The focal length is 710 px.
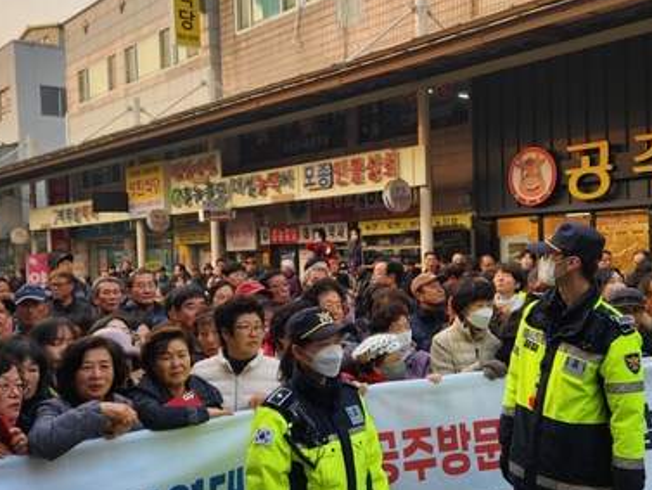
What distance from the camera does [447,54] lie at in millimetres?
10437

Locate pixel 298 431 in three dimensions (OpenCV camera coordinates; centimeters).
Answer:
(-11, 73, 274)

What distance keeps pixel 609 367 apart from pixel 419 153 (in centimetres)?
969

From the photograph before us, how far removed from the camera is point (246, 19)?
18460 millimetres

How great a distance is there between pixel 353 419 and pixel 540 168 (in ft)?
32.2

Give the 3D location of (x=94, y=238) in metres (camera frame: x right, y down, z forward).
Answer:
(-8.10, -0.23, 24.76)

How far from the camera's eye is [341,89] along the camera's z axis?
12.8 metres

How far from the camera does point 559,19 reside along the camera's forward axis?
892 cm

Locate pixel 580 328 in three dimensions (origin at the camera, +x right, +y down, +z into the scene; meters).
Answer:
(1.10, 0.36, 3.04)

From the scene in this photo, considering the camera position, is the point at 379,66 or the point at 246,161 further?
the point at 246,161

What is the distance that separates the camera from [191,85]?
1983 cm

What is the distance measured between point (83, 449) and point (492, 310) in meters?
2.62

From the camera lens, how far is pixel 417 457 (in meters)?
3.95

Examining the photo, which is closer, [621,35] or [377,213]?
[621,35]

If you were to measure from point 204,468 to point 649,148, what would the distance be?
31.0ft

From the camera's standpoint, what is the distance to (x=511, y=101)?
12391 millimetres

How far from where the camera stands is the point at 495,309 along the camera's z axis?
5194 mm

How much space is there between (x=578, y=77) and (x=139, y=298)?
313 inches

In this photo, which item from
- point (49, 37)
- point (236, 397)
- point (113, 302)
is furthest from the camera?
point (49, 37)

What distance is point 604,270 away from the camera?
4.90 metres

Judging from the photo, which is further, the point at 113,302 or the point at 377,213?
the point at 377,213

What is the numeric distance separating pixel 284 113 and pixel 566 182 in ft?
19.7

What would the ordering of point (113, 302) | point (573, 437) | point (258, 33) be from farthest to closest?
point (258, 33)
point (113, 302)
point (573, 437)
